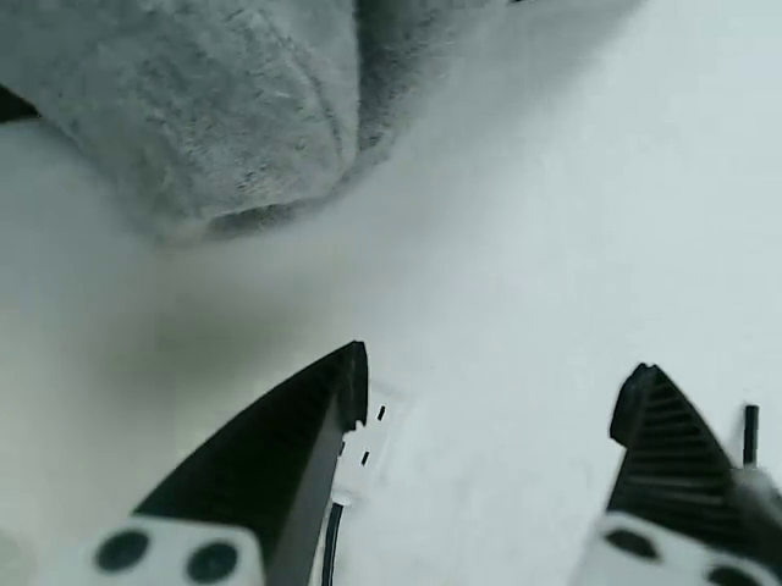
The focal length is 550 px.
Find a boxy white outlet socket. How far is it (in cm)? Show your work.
Location: (364, 446)
Edge pixels: (340, 502), (390, 390)
Size in pixels = √((390 − 340)² + (502 − 390)²) = 123 px
Actual size ≈ 6.2 cm
Depth = focal length × actual size ÷ size in pixels = 550 × 6.2 ÷ 123 = 27.7 cm
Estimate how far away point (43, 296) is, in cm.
35.4
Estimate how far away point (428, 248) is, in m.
0.306
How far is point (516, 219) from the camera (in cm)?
29.9
